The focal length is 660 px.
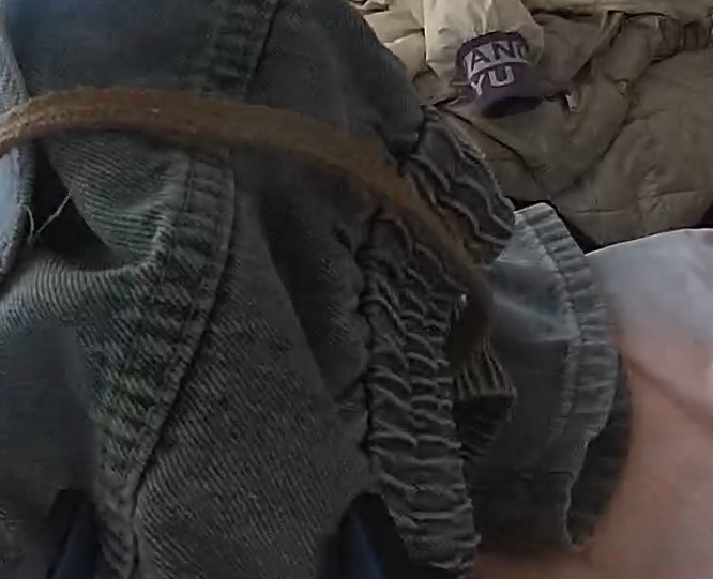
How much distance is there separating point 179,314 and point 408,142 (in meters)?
0.075

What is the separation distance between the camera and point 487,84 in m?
0.648

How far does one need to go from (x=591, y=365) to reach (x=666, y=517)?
64 mm

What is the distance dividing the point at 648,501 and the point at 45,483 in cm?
19.8

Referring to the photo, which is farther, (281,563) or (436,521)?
(436,521)

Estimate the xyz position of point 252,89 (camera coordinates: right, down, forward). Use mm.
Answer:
(-20, -41, 129)

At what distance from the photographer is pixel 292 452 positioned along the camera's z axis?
10.4cm

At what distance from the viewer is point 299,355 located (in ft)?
0.359

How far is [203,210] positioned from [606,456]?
178 mm

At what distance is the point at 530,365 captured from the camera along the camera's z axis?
9.27 inches

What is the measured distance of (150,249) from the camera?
0.336 feet

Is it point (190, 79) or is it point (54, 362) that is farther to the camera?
point (190, 79)

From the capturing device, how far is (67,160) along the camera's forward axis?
4.39 inches

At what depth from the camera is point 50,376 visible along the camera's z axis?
0.321 ft

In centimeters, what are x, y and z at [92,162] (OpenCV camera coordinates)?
(-4.8, -2.4, 11.2)

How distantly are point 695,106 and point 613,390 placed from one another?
622mm

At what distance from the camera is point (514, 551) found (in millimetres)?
203

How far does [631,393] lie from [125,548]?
20.7 cm

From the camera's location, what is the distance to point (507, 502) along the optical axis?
7.88 inches

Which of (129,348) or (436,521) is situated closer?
(129,348)

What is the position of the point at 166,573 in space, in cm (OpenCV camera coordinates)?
(-2.8, 4.5, 9.3)
